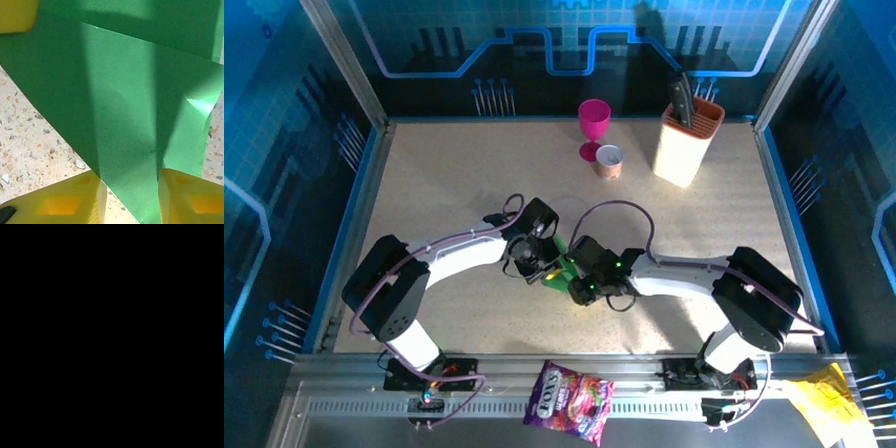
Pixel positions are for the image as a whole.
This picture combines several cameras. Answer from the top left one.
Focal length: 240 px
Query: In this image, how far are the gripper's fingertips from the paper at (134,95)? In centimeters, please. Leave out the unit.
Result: 3.4
